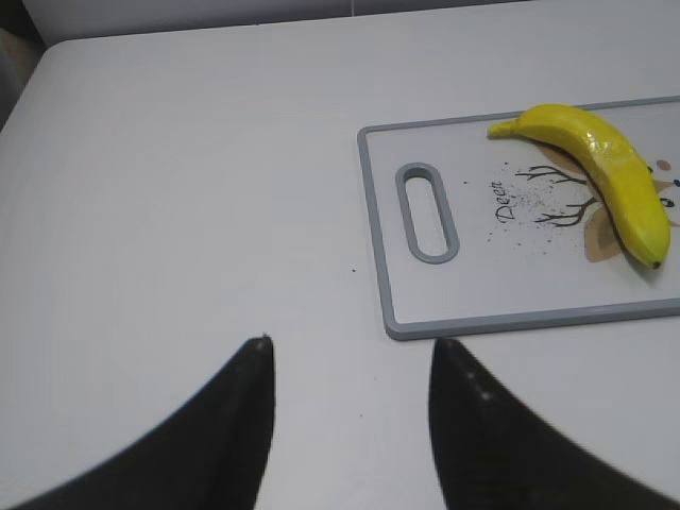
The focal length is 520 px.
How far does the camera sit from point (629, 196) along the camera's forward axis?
1.301 feet

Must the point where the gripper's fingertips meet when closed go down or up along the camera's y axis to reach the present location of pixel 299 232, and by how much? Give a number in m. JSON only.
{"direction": "up", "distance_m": 0.038}

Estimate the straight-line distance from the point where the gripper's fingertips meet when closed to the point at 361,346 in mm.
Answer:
253

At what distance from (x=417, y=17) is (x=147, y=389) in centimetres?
50.9

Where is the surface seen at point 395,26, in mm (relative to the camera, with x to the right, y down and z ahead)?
(62, -252, 621)

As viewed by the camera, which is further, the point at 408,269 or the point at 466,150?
the point at 466,150

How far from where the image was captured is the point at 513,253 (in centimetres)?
40.4

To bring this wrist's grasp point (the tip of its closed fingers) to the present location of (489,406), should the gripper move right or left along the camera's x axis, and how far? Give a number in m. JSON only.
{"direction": "right", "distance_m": 0.022}

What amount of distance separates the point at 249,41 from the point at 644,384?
526 millimetres

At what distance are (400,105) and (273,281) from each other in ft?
0.775

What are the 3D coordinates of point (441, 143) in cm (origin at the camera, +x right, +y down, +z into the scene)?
(9.2, -8.8, 48.6)

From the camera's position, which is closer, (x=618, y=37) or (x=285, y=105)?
(x=285, y=105)

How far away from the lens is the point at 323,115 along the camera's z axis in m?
0.528

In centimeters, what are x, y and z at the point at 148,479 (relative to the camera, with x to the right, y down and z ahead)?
(-2.5, 3.0, 6.6)

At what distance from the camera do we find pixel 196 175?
1.586ft

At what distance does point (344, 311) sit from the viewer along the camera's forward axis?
1.269 feet

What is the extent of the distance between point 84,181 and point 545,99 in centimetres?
45.1

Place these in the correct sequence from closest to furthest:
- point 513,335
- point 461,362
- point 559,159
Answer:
point 461,362, point 513,335, point 559,159

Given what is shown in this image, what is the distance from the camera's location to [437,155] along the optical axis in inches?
18.74

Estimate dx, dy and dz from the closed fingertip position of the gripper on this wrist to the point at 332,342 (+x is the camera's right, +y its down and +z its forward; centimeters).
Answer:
(-1.0, 4.2, 25.2)

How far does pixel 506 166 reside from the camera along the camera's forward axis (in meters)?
0.461

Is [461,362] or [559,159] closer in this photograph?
[461,362]

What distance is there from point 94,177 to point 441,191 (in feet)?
1.048

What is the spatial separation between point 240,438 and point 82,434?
1.015 feet

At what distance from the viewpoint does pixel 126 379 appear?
36.3cm

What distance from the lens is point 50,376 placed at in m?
0.368

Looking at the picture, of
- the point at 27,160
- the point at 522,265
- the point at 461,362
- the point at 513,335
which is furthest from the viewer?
the point at 27,160
